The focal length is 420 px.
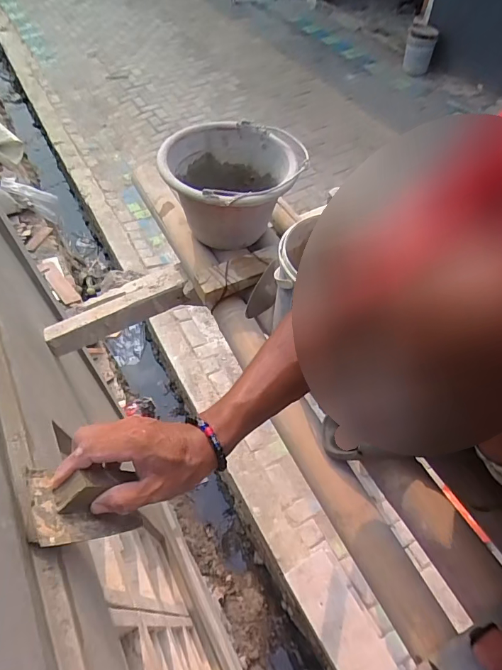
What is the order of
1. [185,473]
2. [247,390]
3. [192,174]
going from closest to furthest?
[185,473] → [247,390] → [192,174]

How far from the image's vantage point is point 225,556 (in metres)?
2.008

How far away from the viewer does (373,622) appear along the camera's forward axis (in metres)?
1.572

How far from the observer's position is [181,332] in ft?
7.748

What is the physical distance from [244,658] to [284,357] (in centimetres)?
193.3

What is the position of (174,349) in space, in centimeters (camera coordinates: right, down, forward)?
(-42.3, 8.0, 229.9)

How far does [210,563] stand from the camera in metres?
1.991

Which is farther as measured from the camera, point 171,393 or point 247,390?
point 171,393

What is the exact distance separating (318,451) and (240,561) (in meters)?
1.707

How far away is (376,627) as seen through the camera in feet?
5.094

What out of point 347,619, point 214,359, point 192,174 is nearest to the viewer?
point 192,174

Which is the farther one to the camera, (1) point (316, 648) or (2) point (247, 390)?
(1) point (316, 648)

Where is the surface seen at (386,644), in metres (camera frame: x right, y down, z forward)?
(0.492, 1.125, 1.522)

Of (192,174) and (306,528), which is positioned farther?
(306,528)

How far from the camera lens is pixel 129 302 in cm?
83.5

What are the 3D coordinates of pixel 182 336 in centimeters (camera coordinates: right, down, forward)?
(-38.5, 1.0, 235.3)

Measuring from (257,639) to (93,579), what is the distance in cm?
182.7

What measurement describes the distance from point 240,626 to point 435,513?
1727mm

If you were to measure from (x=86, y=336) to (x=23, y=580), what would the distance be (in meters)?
0.582

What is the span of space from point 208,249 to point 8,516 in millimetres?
604

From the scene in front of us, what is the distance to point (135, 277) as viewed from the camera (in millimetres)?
896

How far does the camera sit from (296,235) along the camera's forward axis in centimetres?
61.7

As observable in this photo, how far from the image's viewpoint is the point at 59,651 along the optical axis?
11.27 inches
